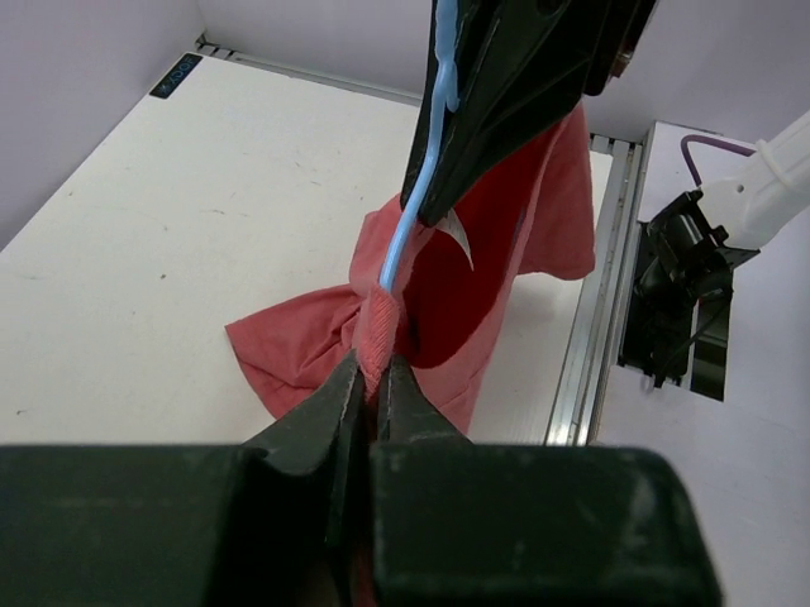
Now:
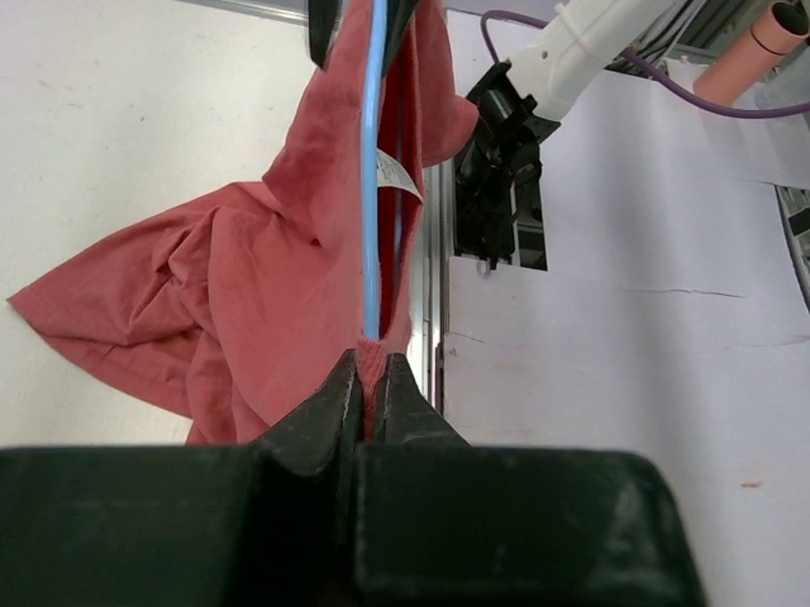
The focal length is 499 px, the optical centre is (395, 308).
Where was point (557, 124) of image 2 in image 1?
[755, 252]
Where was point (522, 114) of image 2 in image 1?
[711, 243]
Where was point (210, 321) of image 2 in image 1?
hidden
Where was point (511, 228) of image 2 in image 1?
[687, 350]
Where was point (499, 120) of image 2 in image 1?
[687, 245]
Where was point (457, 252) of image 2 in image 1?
[620, 362]
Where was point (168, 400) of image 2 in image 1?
hidden
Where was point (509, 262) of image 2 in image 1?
[677, 383]
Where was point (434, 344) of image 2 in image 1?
hidden
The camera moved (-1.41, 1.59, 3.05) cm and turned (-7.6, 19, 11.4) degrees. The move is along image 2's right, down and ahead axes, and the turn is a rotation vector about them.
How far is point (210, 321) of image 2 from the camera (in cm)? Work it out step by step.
In image 1: hidden, so can't triangulate
Estimated depth ≈ 44.3 cm
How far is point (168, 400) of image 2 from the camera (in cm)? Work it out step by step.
In image 1: hidden, so can't triangulate
Estimated depth ≈ 43.8 cm
